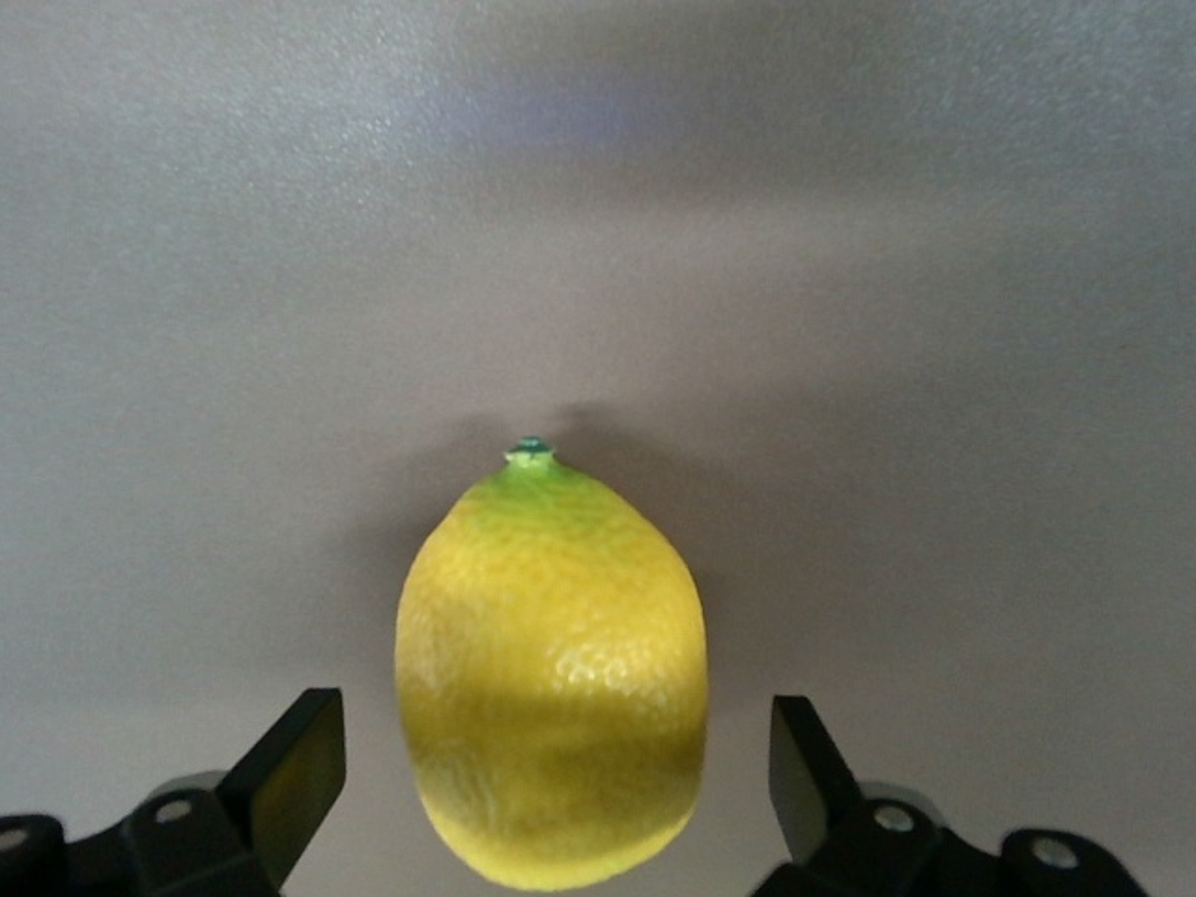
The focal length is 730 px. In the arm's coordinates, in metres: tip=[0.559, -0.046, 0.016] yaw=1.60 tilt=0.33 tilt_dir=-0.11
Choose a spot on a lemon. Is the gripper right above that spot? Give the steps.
Lemon: at (552, 679)
Where the gripper would land: (558, 730)
Error right in the image: about 0.004 m
Error up in the image: about 0.041 m
Image right, in the arm's axes = (cos(yaw), sin(yaw)) = (cos(1.60), sin(1.60)) = (-0.029, 1.000)
Image up, in the arm's axes = (-sin(yaw), cos(yaw)) = (-1.000, -0.029)
Move = error right * image right + error up * image up = 0.004 * (-0.029, 1.000) + 0.041 * (-1.000, -0.029) = (-0.041, 0.003) m
New position = tip + move = (0.559, -0.046) + (-0.041, 0.003) = (0.518, -0.043) m
Distance to move = sqrt((-0.041)^2 + 0.003^2) = 0.041 m
Lined up (within 0.02 m)? 0.041 >= 0.02, so no
